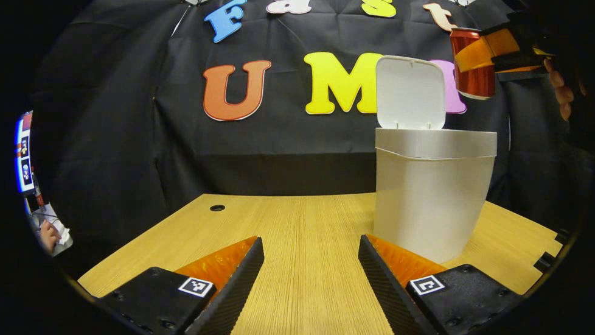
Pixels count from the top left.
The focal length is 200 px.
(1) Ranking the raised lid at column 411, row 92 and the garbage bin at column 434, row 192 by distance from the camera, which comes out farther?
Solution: raised lid
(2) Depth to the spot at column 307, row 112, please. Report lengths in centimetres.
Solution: 67.0
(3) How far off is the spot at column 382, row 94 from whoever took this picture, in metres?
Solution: 0.347
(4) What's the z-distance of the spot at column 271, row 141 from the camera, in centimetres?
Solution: 68.5
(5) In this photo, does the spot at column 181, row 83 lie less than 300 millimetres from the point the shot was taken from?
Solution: No
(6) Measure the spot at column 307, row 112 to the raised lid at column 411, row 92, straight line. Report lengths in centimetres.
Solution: 39.6
